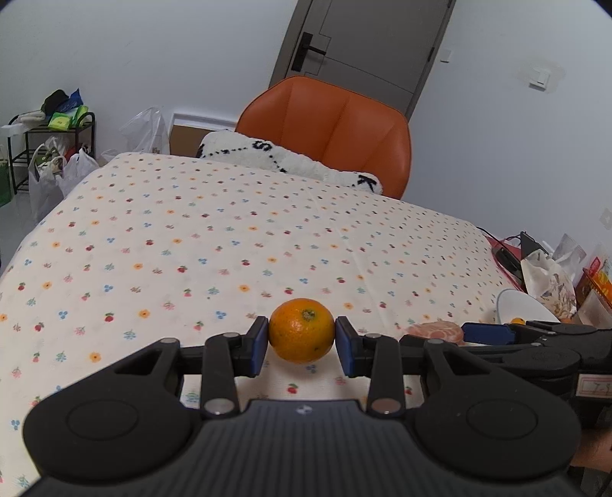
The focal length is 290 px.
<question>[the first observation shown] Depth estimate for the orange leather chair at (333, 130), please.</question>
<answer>It's roughly 74.4 centimetres from the lens.</answer>
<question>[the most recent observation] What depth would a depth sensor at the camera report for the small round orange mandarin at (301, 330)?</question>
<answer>Looks like 14.1 centimetres.</answer>
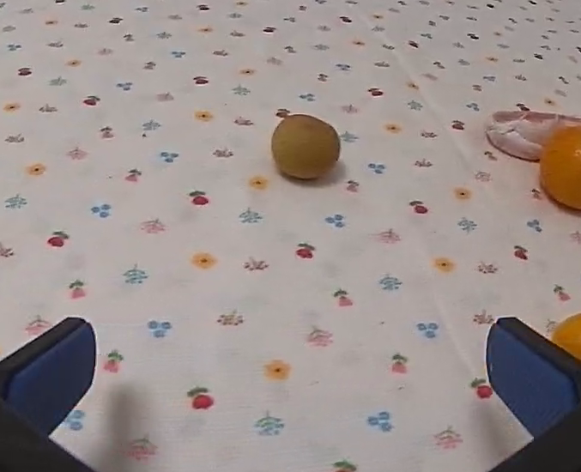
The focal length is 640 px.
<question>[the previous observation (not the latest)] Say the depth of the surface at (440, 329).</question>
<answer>Estimated at 20.8 centimetres.</answer>
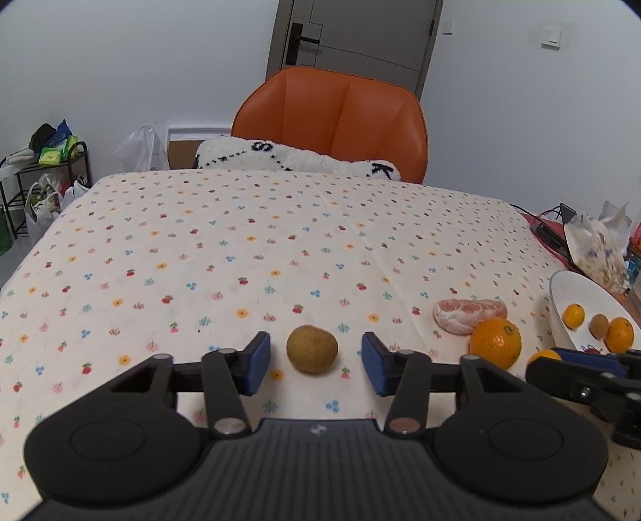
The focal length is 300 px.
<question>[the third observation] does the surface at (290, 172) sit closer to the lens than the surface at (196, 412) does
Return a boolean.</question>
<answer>false</answer>
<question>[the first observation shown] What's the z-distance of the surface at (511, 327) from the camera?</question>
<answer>Depth: 18.9 centimetres.</answer>
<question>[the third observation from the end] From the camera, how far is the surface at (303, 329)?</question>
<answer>Depth: 14.1 centimetres.</answer>
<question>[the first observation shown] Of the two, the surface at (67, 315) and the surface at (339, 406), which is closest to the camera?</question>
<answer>It looks like the surface at (339, 406) is nearer.</answer>
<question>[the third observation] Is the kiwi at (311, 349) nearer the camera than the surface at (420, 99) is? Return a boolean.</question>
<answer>true</answer>
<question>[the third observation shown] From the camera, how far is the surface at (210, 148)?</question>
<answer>I'd say 62.7 centimetres.</answer>
